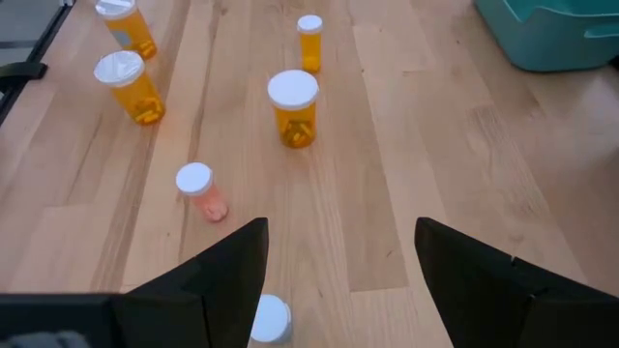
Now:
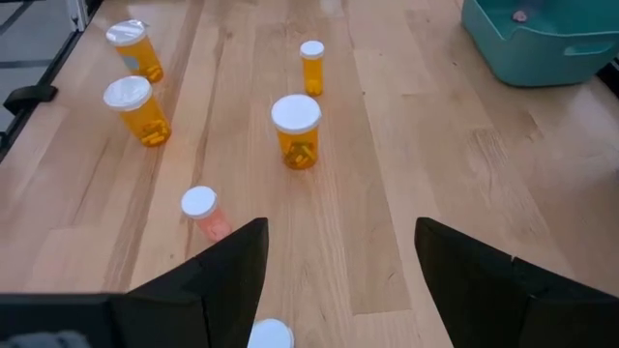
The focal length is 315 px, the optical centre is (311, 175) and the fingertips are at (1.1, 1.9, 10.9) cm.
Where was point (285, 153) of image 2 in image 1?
[282, 130]
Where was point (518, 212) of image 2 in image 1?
[518, 189]
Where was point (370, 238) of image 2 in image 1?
[369, 217]
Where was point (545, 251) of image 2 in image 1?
[543, 230]
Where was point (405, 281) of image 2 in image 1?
[404, 259]
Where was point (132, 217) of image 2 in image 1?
[128, 196]
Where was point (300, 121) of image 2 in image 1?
[297, 98]
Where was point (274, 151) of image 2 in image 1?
[271, 128]
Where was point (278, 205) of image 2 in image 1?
[275, 184]
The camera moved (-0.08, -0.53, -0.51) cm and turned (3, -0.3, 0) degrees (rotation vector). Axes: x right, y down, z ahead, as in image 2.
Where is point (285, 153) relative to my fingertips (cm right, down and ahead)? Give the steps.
Same point in image 1: (282, 130)
Lens distortion: small
Without the rotation = (282, 130) rotated by (-3, 0.3, 0) degrees = (284, 147)
Shift in y = 147 - 153 = -6 px, too small to triangulate
Depth ≈ 31.7 cm
Right of the camera = (x - centre x) × depth / focal length = (285 - 311) × 31.7 / 315 = -2.6 cm
Down from the camera = (y - centre y) × depth / focal length = (153 - 175) × 31.7 / 315 = -2.2 cm
Offset = (right, down, depth) - fingertips = (-2.6, -2.2, 31.7) - (1.1, 1.9, 10.9) = (-3.7, -4.1, 20.8) cm
If I closed now, would that point be between the fingertips? no
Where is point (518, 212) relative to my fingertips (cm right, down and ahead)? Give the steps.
Same point in image 1: (518, 189)
Lens distortion: small
Without the rotation = (518, 189) rotated by (-3, 0.3, 0) degrees = (521, 206)
Shift in y = 206 - 212 = -6 px, too small to triangulate
Depth ≈ 29.3 cm
Right of the camera ≈ 19.6 cm
Down from the camera ≈ 3.5 cm
Offset = (right, down, depth) - fingertips = (19.6, 3.5, 29.3) - (1.1, 1.9, 10.9) = (18.5, 1.6, 18.4) cm
If I closed now, would that point be between the fingertips? no
